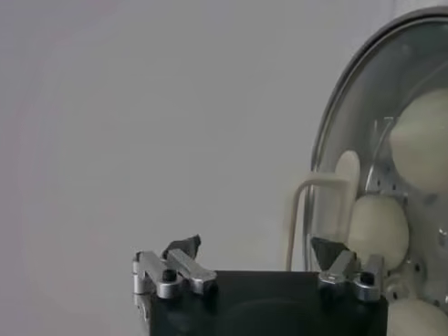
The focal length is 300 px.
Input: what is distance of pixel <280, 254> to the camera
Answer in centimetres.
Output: Maybe 60.7 cm.
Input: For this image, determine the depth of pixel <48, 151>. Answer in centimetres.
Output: Somewhere near 54.3 cm.
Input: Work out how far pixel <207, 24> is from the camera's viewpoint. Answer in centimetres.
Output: About 53.3 cm.
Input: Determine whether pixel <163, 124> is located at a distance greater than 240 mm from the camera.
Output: Yes.
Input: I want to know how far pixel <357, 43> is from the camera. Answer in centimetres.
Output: 55.0 cm.
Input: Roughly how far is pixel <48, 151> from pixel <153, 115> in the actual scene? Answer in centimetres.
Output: 19.0 cm or so.
